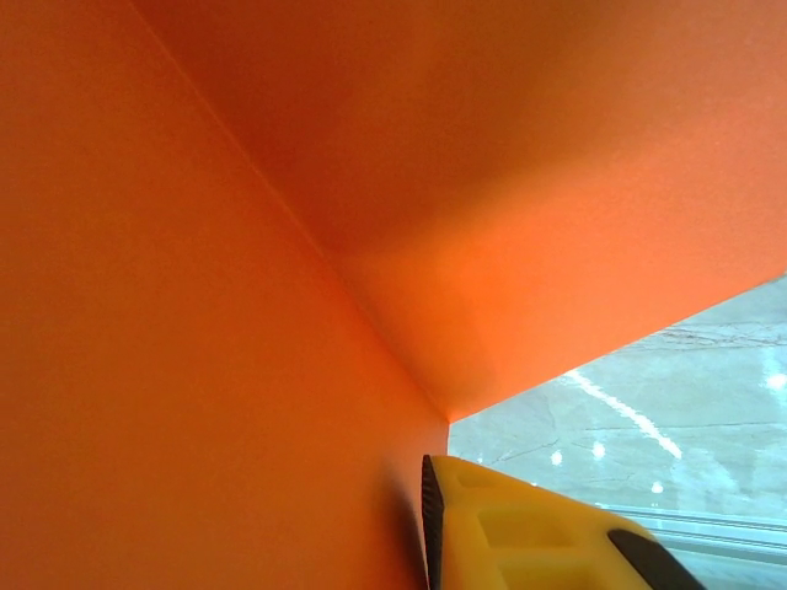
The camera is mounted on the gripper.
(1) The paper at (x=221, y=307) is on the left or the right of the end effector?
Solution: left
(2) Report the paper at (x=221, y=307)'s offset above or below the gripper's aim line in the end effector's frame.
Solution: up: 0.044 m
